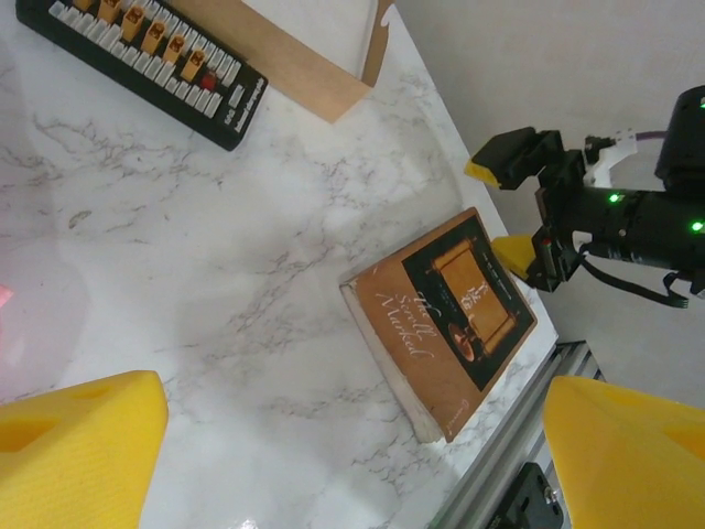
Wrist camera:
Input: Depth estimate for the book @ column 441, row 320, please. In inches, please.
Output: Around 15.1 in
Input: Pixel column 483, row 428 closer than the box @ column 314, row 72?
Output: No
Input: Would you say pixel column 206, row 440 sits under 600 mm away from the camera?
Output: Yes
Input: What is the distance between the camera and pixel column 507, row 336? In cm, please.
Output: Around 42.9 cm
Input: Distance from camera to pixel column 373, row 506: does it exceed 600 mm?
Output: No
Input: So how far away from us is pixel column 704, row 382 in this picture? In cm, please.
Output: Around 49.7 cm
